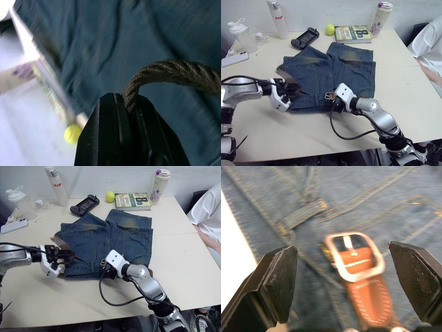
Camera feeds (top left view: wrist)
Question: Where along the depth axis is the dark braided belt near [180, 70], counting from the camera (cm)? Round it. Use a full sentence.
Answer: The depth of the dark braided belt near [180, 70] is 7 cm.

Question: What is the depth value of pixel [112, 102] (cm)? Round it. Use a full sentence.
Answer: Pixel [112, 102] lies at roughly 8 cm from the camera.

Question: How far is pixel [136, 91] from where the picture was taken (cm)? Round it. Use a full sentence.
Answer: Pixel [136, 91] lies at roughly 8 cm from the camera.

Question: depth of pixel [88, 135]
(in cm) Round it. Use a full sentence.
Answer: The z-distance from the camera to pixel [88, 135] is 6 cm.

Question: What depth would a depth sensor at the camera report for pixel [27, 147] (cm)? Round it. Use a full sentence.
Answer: Looking through the camera, pixel [27, 147] is about 52 cm away.

